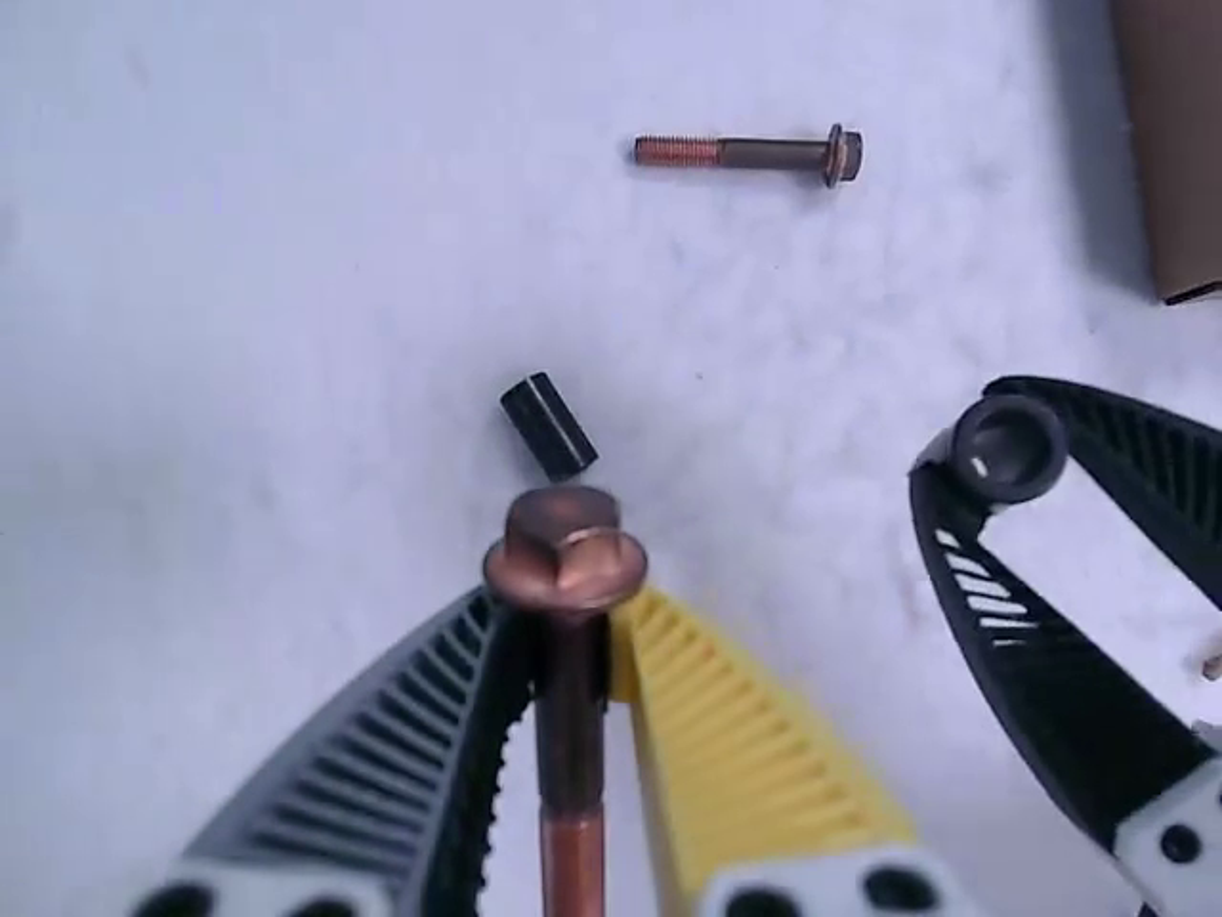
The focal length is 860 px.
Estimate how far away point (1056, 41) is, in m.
0.29
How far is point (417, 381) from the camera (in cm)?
28.7
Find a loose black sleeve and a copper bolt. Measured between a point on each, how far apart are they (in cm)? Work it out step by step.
Loose black sleeve: at (550, 426), depth: about 27.3 cm
Copper bolt: at (568, 660), depth: about 11.3 cm
Difference in the image plane: about 3.9 cm
Depth difference = 27.3 - 11.3 = 16.0 cm
Total distance = sqrt(difference in the image plane^2 + depth difference^2) = sqrt(3.9^2 + 16.0^2) = 16.5 cm
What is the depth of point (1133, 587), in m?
0.29
